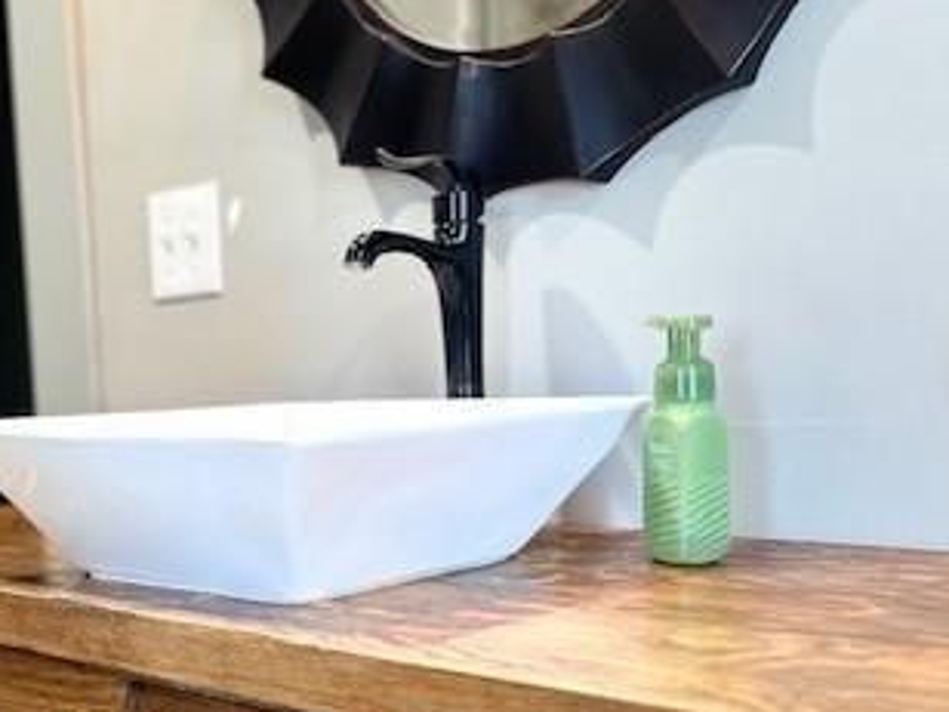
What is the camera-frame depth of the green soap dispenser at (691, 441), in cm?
102.1
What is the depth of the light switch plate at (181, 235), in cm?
163.0
